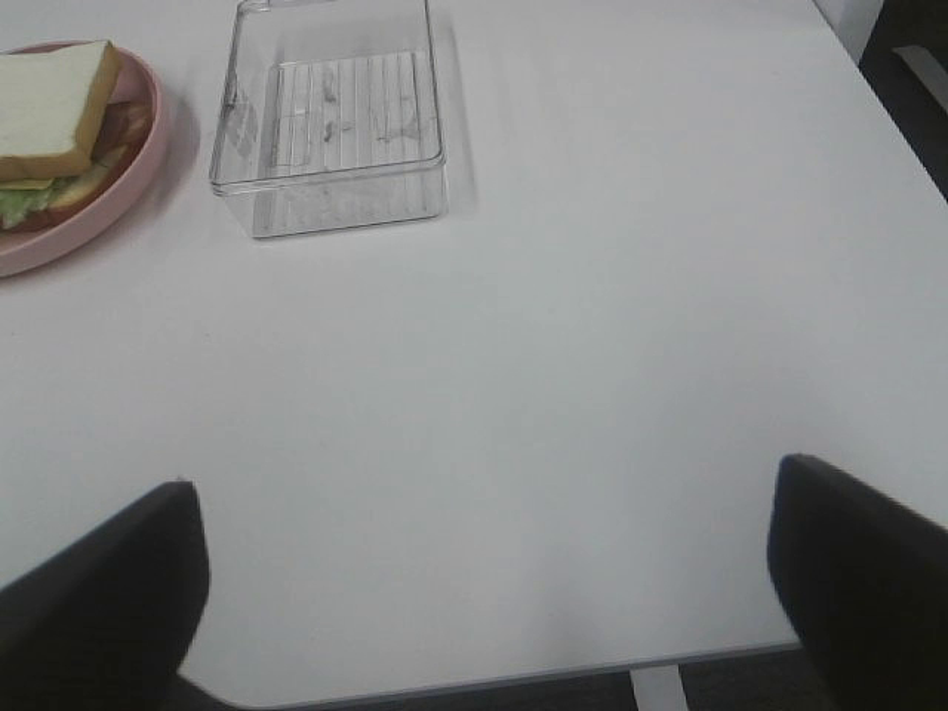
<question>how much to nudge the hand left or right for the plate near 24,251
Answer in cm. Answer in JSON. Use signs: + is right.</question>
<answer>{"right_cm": -24.6}</answer>
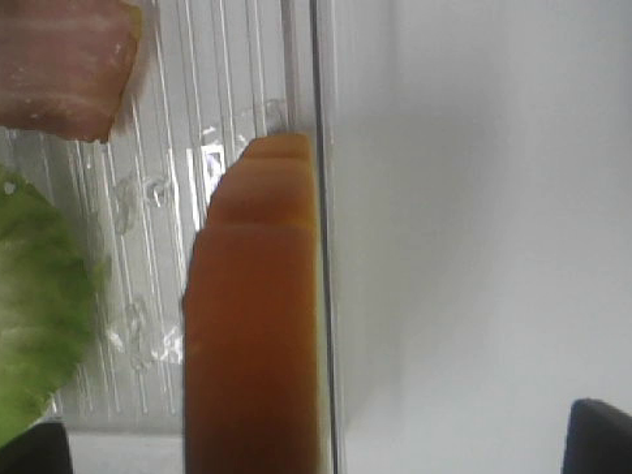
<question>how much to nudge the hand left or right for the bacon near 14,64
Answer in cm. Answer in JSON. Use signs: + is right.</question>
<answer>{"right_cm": -9.1}</answer>
